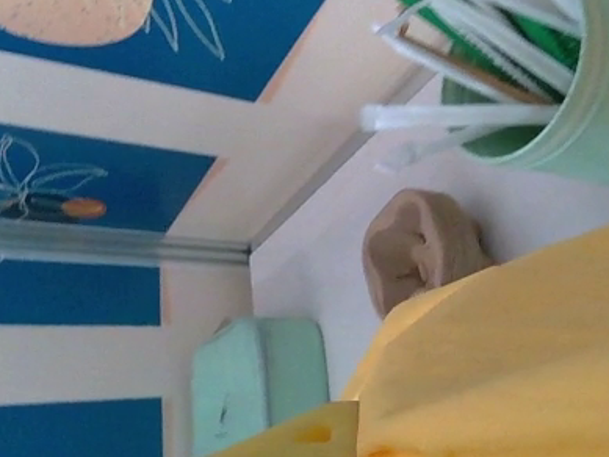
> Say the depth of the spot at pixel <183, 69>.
64.5 centimetres
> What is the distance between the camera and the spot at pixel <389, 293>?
53.6 centimetres
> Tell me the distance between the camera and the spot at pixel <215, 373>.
85.4 centimetres
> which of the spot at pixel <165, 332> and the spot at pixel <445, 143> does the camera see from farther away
The spot at pixel <165, 332>
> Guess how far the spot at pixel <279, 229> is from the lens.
93.4 centimetres
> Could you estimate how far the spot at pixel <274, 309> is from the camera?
92.5 centimetres
